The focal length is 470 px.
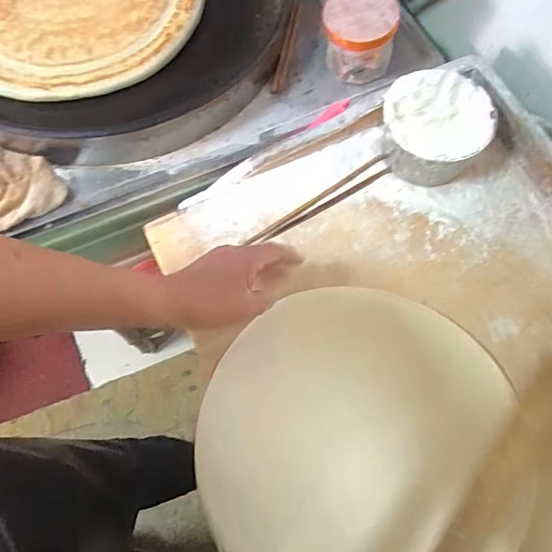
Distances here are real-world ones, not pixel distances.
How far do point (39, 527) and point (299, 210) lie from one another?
0.475m

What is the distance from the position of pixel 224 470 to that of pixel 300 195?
336 millimetres

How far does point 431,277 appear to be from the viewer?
1.873ft

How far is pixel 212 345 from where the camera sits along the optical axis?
0.543 metres

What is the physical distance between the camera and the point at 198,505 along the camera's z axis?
1.201 metres

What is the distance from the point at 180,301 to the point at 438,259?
0.336m

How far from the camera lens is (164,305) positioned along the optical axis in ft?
1.288

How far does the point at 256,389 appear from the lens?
490 millimetres

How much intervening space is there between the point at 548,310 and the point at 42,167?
64.5 centimetres

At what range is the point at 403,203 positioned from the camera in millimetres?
600

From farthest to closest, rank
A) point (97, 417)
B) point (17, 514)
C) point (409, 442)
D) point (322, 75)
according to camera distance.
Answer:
point (97, 417) → point (322, 75) → point (17, 514) → point (409, 442)

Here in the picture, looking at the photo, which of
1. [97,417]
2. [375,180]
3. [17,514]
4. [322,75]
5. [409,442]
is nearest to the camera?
[409,442]

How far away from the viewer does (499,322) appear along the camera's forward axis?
547mm

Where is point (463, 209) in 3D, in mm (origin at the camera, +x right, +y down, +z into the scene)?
(241, -86, 597)

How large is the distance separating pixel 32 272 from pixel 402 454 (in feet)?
1.207

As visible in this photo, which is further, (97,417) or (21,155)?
(97,417)

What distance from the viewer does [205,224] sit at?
58.8 centimetres

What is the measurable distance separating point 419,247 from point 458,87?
0.658ft

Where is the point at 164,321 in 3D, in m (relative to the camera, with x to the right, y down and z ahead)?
(-0.097, 0.040, 0.408)

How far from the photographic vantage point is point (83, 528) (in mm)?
631

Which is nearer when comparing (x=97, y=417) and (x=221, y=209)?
(x=221, y=209)

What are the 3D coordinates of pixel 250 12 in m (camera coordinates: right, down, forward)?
(-0.039, -0.398, 0.704)
